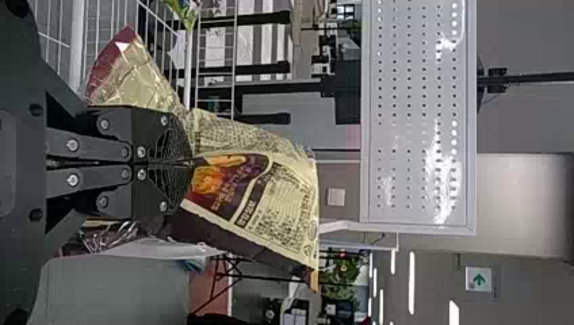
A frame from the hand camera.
viewer distance to the point at (366, 113)	52 cm
viewer distance to the point at (452, 50)	50 cm
viewer distance to the point at (524, 244)	192 cm
viewer distance to the point at (417, 241)	204 cm
viewer distance to the point at (427, 287)	283 cm
viewer distance to the point at (435, 61)	50 cm
the point at (558, 167) depth (from camera)	191 cm
3D distance between the point at (452, 50) and the point at (435, 61)	3 cm
